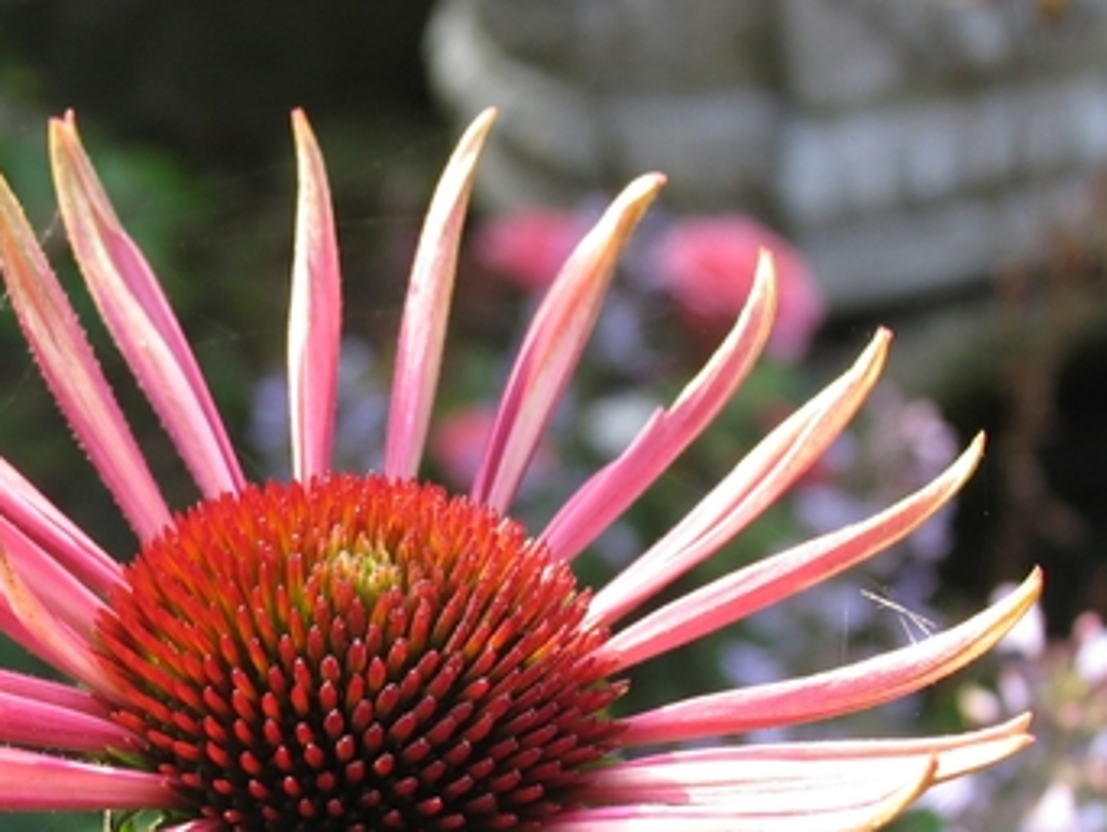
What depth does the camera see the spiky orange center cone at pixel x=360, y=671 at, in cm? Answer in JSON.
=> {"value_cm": 22.2}
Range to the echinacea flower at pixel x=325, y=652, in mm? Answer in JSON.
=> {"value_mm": 224}
